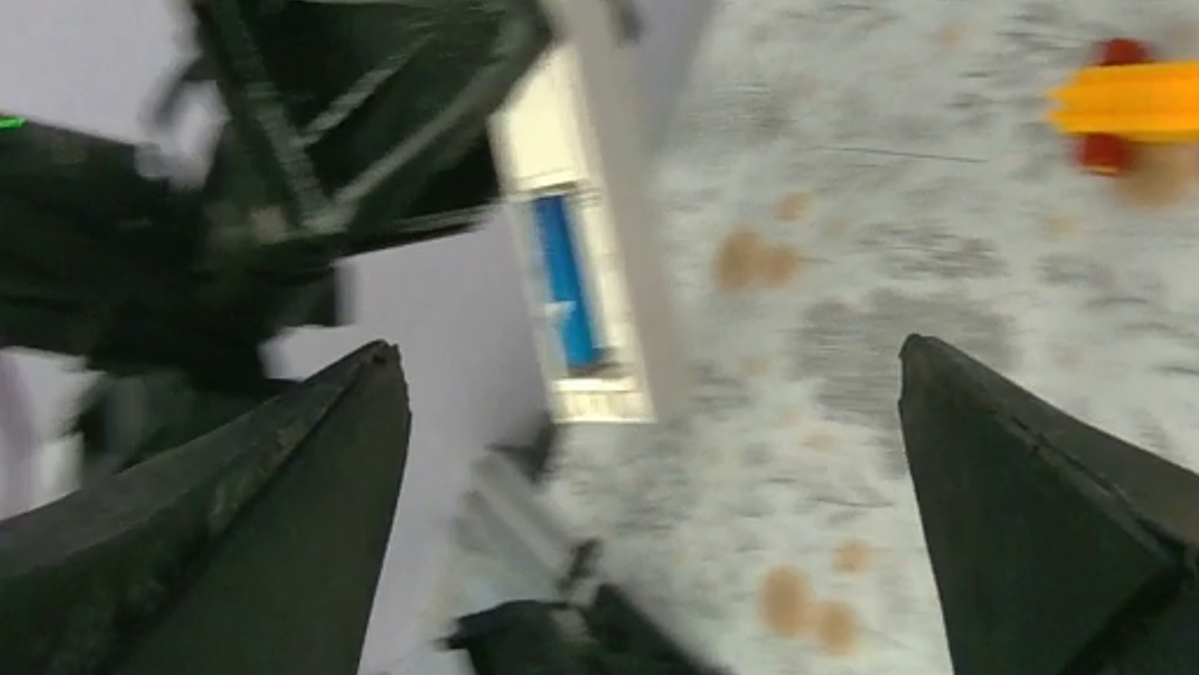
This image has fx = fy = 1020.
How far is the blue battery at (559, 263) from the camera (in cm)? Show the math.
Physical size ≈ 4.4 cm
Endpoints: (545, 195), (583, 370)
Size in the image = √((583 - 545)² + (370 - 195)²) = 179 px
Distance from the camera = focal length × physical size / size in the image = 1020 × 4.4 / 179 = 25.1 cm
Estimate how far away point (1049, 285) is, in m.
0.501
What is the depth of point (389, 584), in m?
0.858
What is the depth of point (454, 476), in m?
0.865
